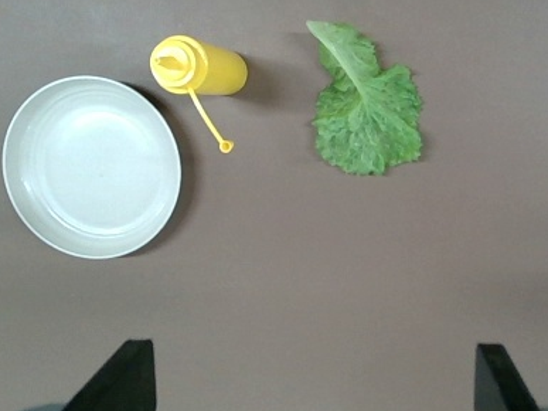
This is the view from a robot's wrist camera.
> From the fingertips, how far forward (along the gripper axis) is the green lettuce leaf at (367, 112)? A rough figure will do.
approximately 0.40 m
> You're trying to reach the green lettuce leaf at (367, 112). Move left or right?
right
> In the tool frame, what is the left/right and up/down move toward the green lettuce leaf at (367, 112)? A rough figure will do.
0.03 m right, 0.06 m up
